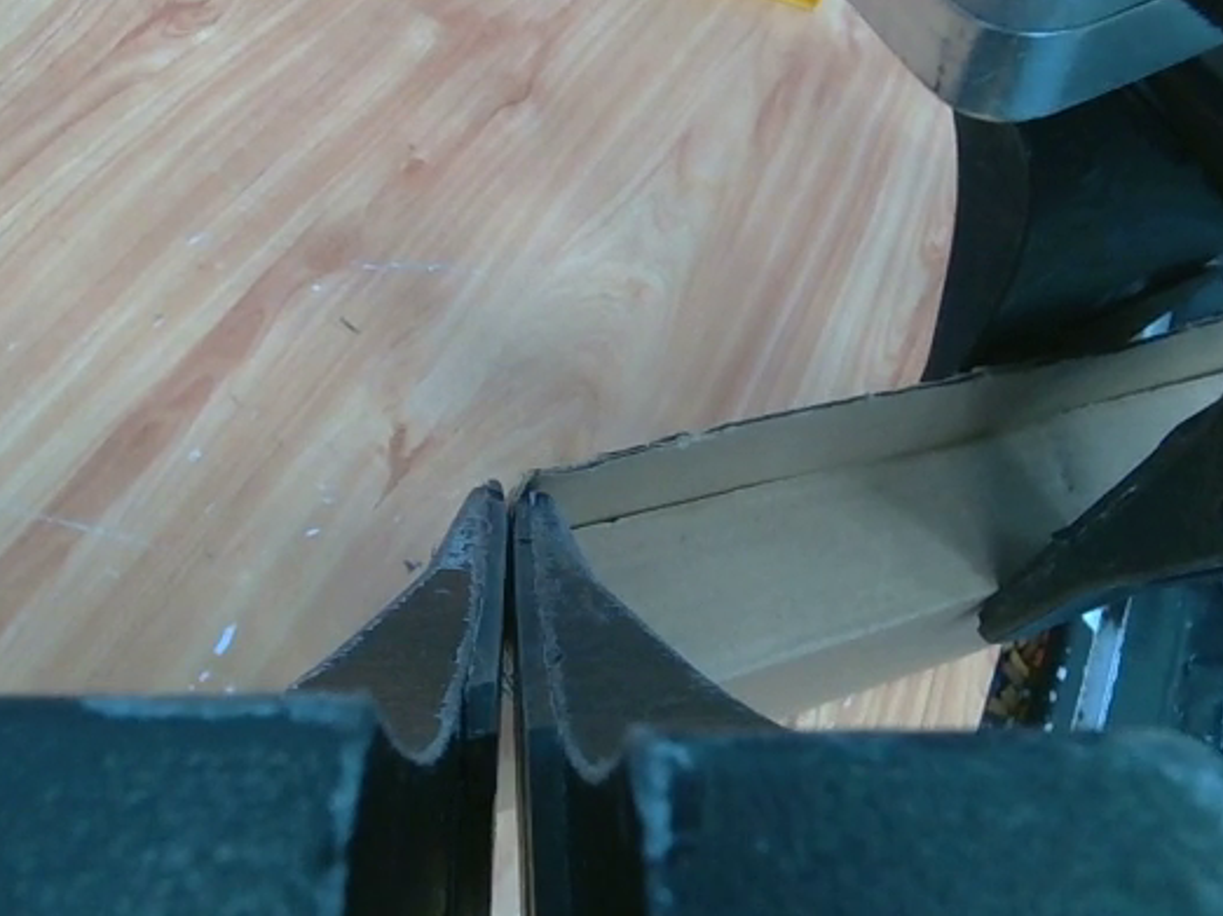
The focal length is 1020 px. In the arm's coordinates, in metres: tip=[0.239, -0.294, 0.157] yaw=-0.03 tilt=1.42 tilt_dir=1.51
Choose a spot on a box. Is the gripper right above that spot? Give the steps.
Box: at (823, 523)
Where the gripper would land: (379, 717)
Gap right in the picture ≈ 0.059 m
Gap up in the picture ≈ 0.009 m
Picture right, in the arm's axes = (cos(yaw), sin(yaw)) = (cos(-0.03), sin(-0.03)) = (1.000, -0.030)
Picture up, in the arm's axes = (-sin(yaw), cos(yaw)) = (0.030, 1.000)
Move = gap right × picture right + gap up × picture up = 0.059 × (1.000, -0.030) + 0.009 × (0.030, 1.000) = (0.059, 0.007) m
New position = tip + move = (0.239, -0.294) + (0.059, 0.007) = (0.298, -0.287) m
Length of the move = √(0.059² + 0.007²) = 0.059 m
Lined up (within 0.02 m)? 0.059 ≥ 0.02, so no
